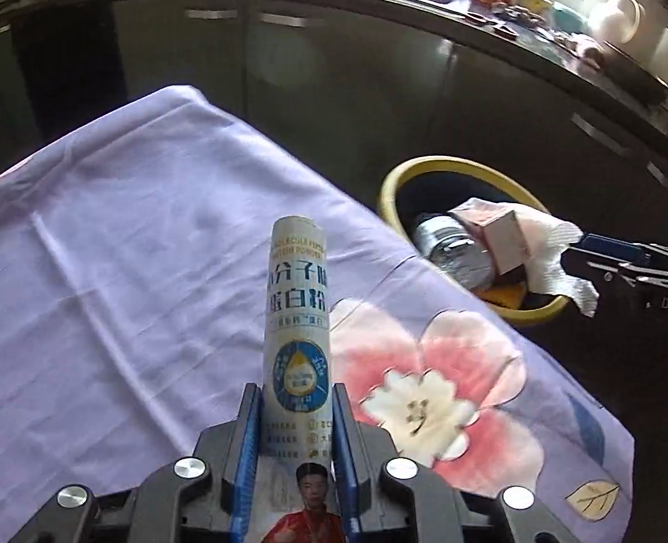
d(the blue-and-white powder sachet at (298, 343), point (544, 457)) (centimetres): 19.5
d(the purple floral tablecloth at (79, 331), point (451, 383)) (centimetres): 23.1
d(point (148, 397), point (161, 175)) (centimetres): 18.9
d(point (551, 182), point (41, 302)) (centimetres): 80.3
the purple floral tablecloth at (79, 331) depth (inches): 7.8
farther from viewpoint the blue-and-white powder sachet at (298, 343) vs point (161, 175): point (161, 175)
